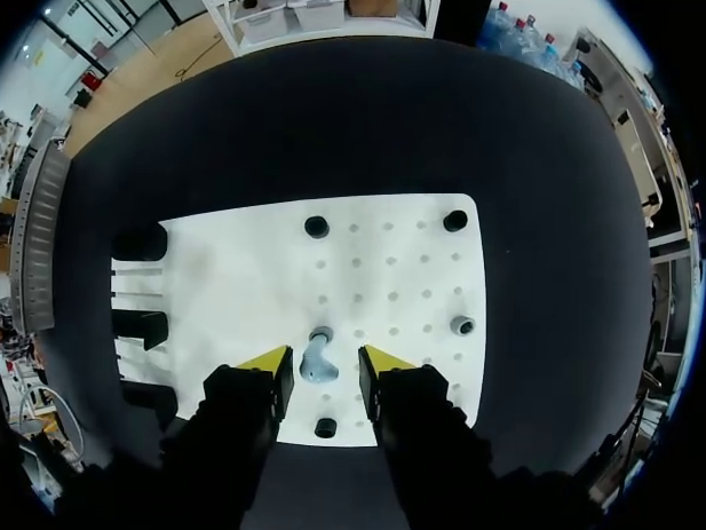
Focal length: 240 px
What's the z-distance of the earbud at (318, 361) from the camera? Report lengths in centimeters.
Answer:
10 cm
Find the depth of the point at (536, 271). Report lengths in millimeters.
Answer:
136 mm
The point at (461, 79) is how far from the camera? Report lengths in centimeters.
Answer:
15 cm
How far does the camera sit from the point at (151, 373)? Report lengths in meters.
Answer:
0.13 m
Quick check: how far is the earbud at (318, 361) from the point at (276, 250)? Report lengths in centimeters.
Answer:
7 cm
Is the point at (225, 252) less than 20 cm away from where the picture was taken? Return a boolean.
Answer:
true
